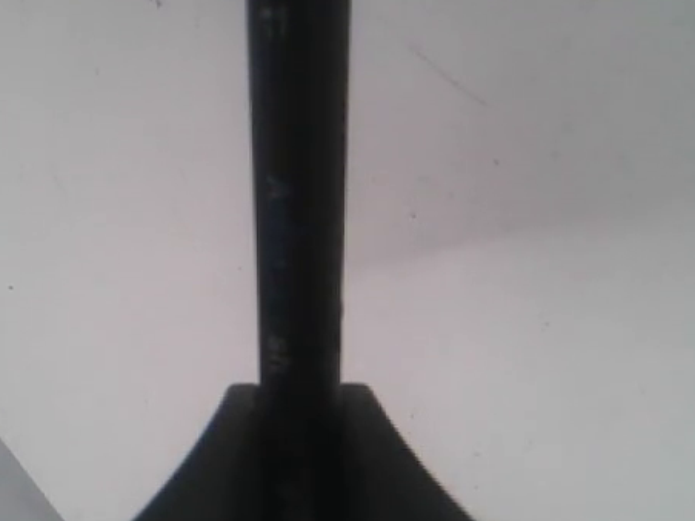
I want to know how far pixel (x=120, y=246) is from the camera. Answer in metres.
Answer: I'd say 0.198 metres.
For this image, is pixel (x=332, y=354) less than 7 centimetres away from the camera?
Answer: no
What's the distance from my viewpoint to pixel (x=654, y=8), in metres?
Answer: I'd estimate 0.108 metres.
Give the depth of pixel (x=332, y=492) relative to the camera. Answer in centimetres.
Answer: Roughly 10.2 centimetres from the viewpoint.
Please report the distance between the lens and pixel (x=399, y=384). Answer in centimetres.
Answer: Somewhere near 17.5 centimetres.
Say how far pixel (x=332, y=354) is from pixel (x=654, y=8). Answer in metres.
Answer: Approximately 0.065 metres.
